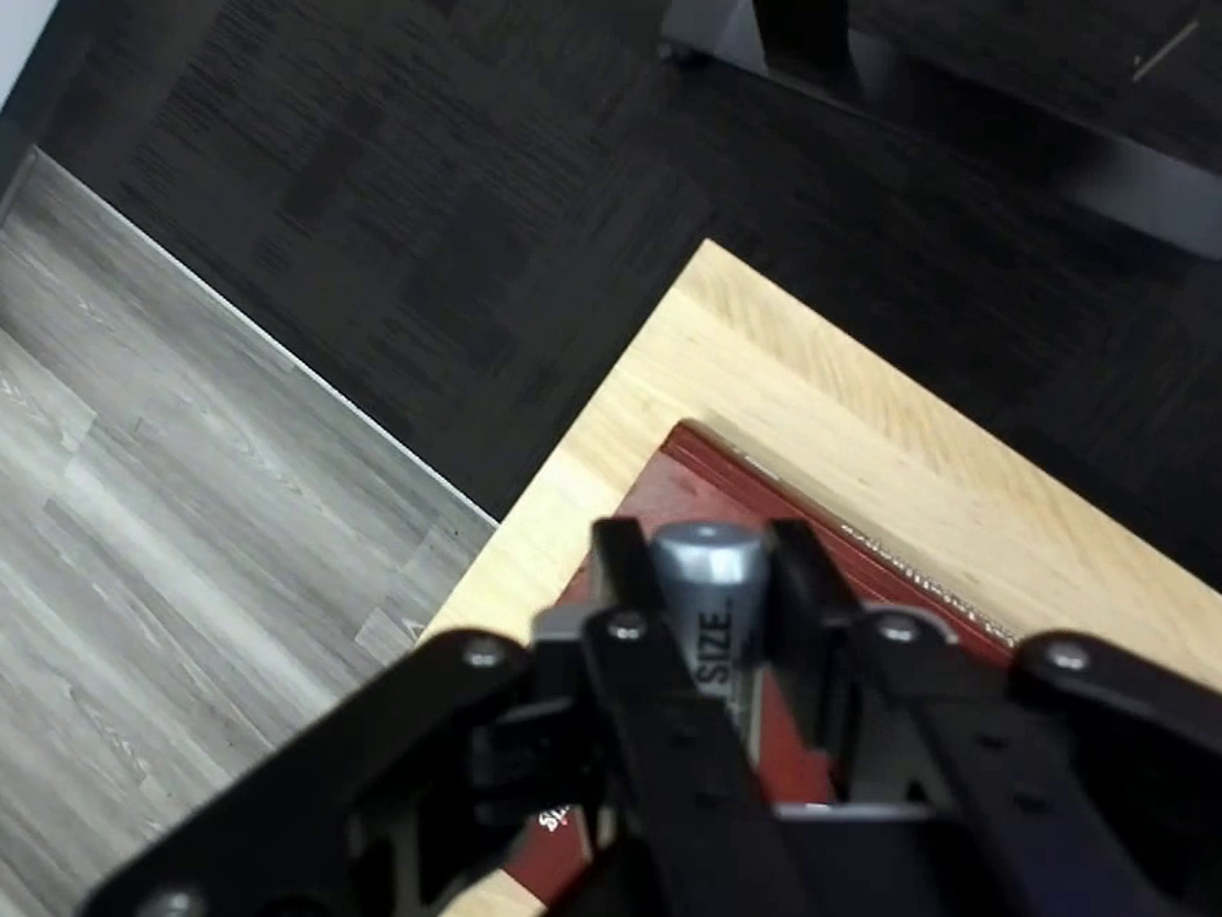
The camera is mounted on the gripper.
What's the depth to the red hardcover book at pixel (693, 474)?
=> 15.4 inches
